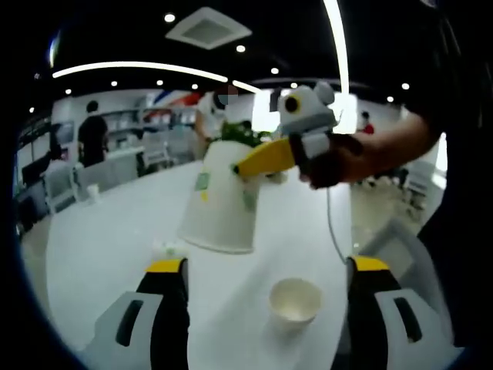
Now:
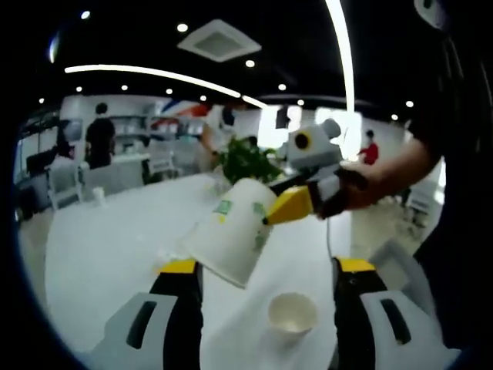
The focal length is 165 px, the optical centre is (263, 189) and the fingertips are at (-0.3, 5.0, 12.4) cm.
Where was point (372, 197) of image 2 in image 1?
[368, 167]
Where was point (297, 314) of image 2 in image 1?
[301, 300]
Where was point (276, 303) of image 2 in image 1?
[279, 288]
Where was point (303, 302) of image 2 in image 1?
[308, 288]
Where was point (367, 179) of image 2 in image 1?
[363, 145]
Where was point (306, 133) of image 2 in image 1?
[295, 97]
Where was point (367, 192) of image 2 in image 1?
[362, 159]
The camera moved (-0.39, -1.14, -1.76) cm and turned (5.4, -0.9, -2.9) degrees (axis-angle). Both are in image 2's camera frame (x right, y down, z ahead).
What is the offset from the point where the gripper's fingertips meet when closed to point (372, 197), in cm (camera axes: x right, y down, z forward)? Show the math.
In image 1: (368, 167)
Lens distortion: too large to triangulate
Depth by eye ≈ 23.2 cm
Right of the camera ≈ 18.3 cm
Down from the camera ≈ 1.4 cm
From the fingertips = (right, down, depth) - fingertips = (18.3, 1.4, 23.2) - (-0.3, 5.0, 12.4) = (18.6, -3.6, 10.8) cm
If I closed now, would that point be between the fingertips? no
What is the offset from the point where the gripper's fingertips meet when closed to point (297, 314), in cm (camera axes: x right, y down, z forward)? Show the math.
In image 1: (301, 300)
Lens distortion: too large to triangulate
Depth by eye ≈ 18.2 cm
Right of the camera ≈ 5.0 cm
Down from the camera ≈ 18.1 cm
From the fingertips = (right, down, depth) - fingertips = (5.0, 18.1, 18.2) - (-0.3, 5.0, 12.4) = (5.3, 13.1, 5.8) cm
If I closed now, would that point be between the fingertips? no
